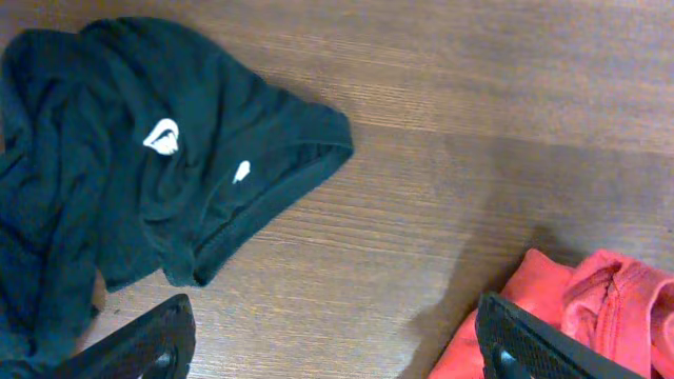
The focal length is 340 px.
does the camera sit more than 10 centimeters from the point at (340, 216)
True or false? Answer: true
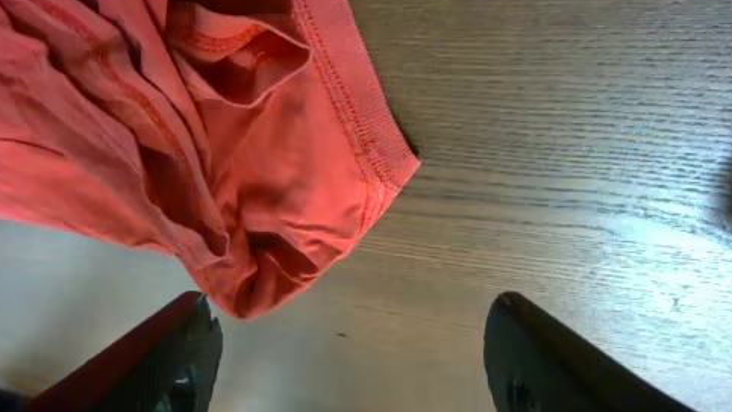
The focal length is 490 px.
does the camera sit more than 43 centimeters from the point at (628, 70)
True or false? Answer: false
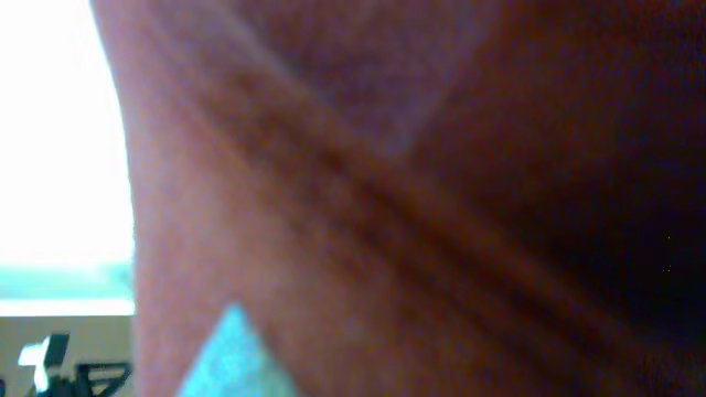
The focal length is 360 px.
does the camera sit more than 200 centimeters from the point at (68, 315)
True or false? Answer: false
